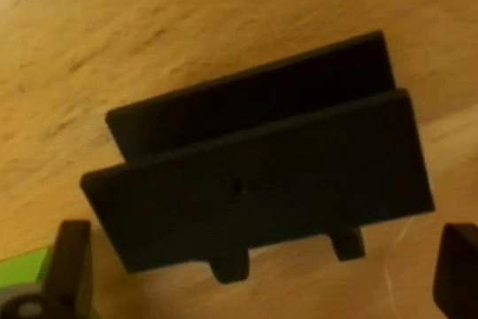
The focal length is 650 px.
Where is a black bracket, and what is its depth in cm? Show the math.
Location: (273, 157)
Edge pixels: (102, 223), (417, 129)
Size in pixels = √((417 − 102)² + (223 − 129)²) = 329 px
Real size ≈ 7.8 cm
Distance = focal length × real size / size in pixels = 650 × 7.8 / 329 = 15.4 cm
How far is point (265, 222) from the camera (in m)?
0.16
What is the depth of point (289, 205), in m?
0.16
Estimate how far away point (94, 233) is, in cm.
20.8
